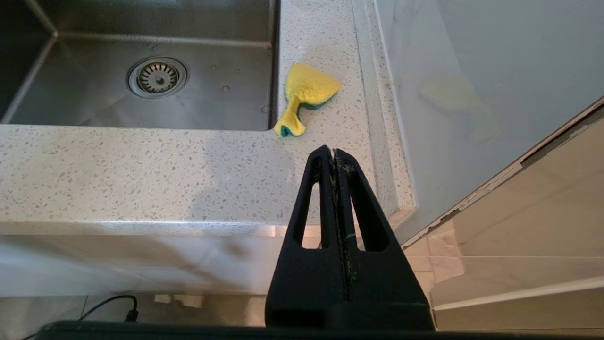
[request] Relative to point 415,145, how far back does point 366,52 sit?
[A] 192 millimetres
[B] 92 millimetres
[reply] [B]
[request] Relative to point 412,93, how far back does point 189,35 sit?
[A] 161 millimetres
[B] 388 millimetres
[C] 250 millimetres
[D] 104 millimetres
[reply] [B]
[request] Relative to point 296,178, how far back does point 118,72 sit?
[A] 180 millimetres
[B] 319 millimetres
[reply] [B]
